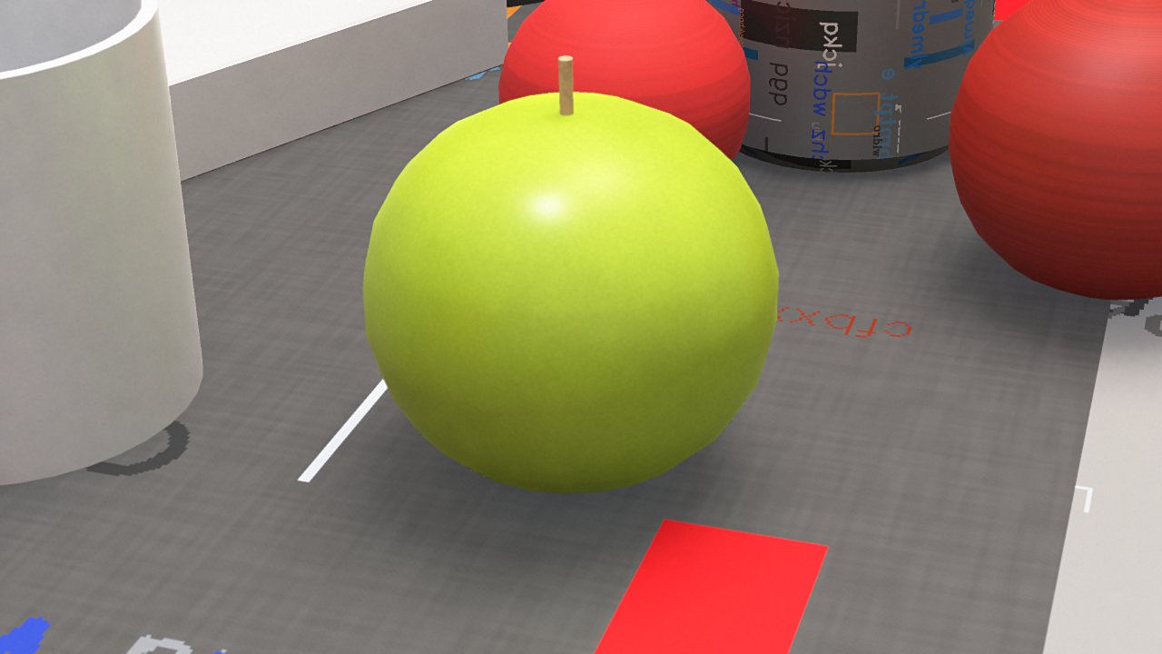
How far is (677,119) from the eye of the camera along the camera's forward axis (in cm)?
35.6

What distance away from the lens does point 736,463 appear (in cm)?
37.3

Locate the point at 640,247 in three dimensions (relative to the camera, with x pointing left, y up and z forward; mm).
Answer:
(-10, 13, 325)

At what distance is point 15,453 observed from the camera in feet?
1.209

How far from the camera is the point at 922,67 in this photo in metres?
0.480

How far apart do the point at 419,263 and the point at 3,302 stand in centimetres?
8.0

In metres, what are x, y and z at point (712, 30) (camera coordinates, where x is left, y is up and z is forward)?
(-0.030, 0.068, 0.451)

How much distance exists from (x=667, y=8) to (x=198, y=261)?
124mm

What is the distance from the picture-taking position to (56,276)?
35.7 cm

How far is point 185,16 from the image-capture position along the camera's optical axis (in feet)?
1.735

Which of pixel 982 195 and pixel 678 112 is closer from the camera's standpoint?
pixel 982 195

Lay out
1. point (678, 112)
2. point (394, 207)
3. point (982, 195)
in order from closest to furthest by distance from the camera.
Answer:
point (394, 207)
point (982, 195)
point (678, 112)

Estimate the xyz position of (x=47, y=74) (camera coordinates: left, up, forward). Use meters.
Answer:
(0.093, 0.044, 0.342)

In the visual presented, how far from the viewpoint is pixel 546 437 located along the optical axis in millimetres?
333

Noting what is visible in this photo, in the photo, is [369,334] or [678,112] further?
[678,112]

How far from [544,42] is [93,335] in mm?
134

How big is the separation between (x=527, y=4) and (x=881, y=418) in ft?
0.889

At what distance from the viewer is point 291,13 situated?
0.530m

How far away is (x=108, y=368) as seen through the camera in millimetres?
371

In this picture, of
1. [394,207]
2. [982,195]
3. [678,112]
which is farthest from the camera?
[678,112]

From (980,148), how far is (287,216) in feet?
0.558

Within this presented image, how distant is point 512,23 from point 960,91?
0.693 ft
